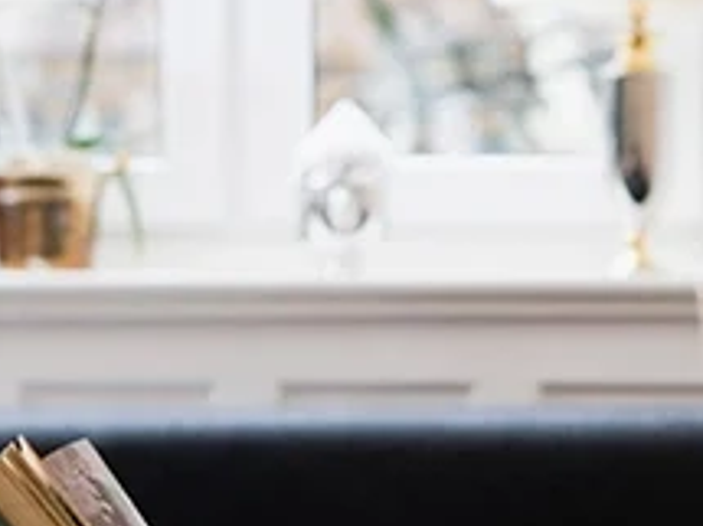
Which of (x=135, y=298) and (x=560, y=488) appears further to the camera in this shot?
(x=135, y=298)

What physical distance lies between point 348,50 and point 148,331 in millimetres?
533

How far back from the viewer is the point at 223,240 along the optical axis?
3.86 metres

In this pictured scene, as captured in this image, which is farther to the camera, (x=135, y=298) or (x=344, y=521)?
(x=135, y=298)

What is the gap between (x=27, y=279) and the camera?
353 cm

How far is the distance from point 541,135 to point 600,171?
3.5 inches

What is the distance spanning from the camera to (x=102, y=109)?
3.88 m

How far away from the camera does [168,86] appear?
3.86 metres

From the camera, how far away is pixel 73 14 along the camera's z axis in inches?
152

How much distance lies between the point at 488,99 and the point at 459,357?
1.56 ft

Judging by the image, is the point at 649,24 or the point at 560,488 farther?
the point at 649,24

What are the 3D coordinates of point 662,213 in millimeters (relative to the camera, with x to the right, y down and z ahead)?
(385, -61, 3793)

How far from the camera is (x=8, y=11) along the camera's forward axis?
387cm

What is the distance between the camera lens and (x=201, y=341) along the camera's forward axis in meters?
3.53

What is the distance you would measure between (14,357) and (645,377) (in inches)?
28.4

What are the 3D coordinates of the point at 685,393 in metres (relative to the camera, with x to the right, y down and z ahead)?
(0.38, 0.15, 3.52)

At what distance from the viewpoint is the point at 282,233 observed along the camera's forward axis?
3858 mm

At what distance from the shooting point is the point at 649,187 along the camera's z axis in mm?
3578

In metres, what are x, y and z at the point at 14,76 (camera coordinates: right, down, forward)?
(-0.42, -0.23, 3.88)

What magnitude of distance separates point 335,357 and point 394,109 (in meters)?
0.47

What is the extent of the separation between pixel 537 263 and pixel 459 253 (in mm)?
101
